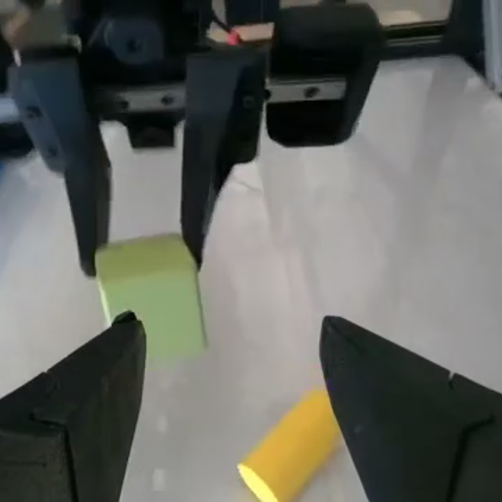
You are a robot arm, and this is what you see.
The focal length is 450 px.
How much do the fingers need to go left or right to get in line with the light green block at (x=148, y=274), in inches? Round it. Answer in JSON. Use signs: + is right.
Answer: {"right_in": -1}
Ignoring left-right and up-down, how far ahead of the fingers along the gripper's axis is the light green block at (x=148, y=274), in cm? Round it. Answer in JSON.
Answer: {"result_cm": 3}
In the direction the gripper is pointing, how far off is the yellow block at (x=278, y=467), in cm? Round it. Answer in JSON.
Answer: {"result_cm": 8}
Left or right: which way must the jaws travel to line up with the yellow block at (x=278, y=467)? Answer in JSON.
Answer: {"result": "right"}
